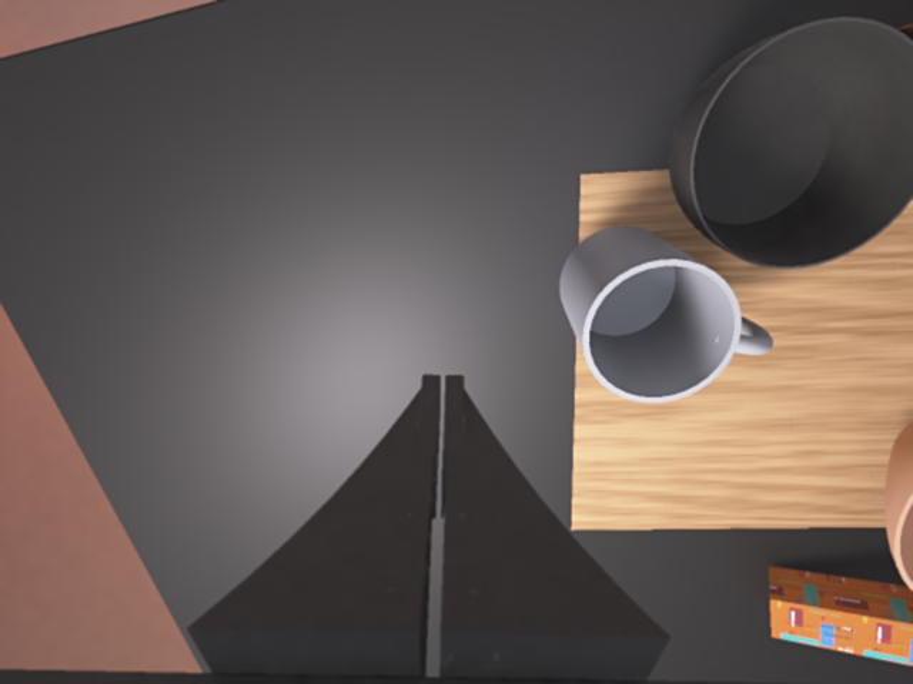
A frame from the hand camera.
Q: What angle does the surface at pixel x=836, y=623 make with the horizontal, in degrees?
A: About 23 deg
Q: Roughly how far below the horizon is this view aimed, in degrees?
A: About 67 deg
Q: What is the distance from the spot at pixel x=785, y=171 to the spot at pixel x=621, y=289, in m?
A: About 0.12 meters
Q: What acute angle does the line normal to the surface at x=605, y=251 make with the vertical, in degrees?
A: About 90 deg
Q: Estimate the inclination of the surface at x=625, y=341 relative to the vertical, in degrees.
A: About 1 deg
